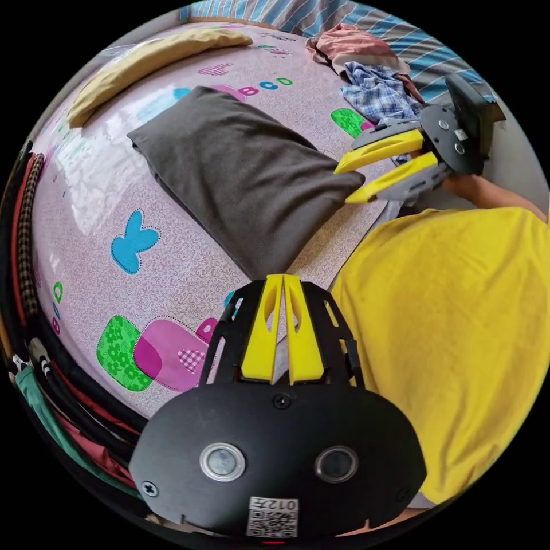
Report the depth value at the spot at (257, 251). 227 mm
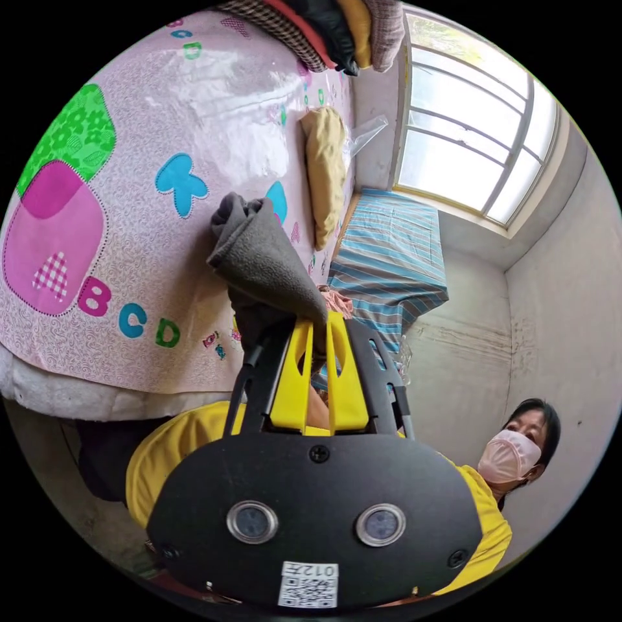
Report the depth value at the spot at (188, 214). 220 mm
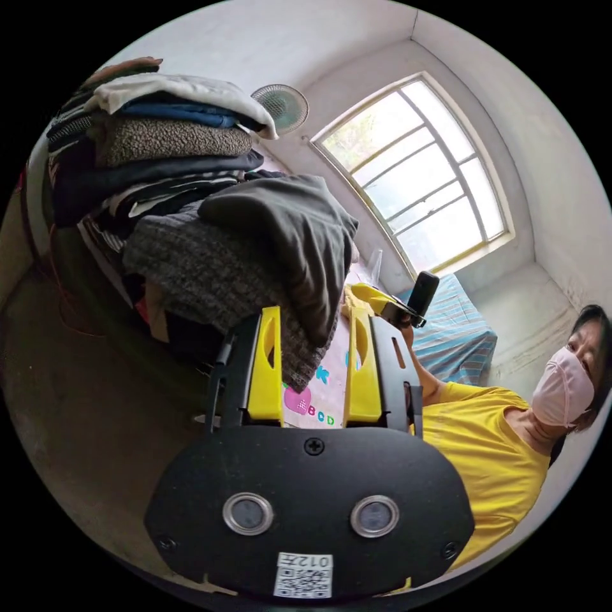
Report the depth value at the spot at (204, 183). 318 mm
